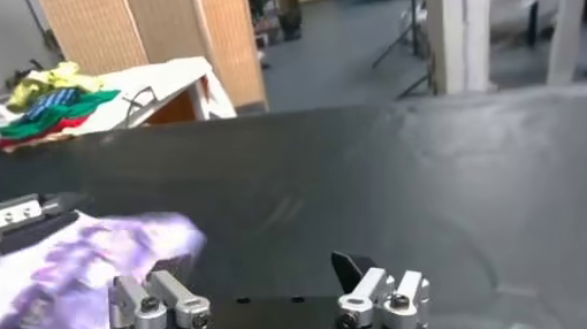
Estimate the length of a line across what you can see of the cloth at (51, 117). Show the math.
Physical size ≈ 32.0 cm
Edges: (2, 136), (119, 91)
Apparent size = sqrt((119 - 2)^2 + (136 - 91)^2) = 125 px
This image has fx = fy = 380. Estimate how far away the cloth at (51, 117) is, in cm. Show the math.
Depth = focal length * physical size / apparent size = 380 * 32.0 / 125 = 97.3 cm
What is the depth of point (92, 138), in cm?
82.0
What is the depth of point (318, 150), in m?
0.505
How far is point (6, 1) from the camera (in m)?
3.736
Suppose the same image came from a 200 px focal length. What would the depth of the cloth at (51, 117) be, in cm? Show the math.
Depth = focal length * physical size / apparent size = 200 * 32.0 / 125 = 51.2 cm
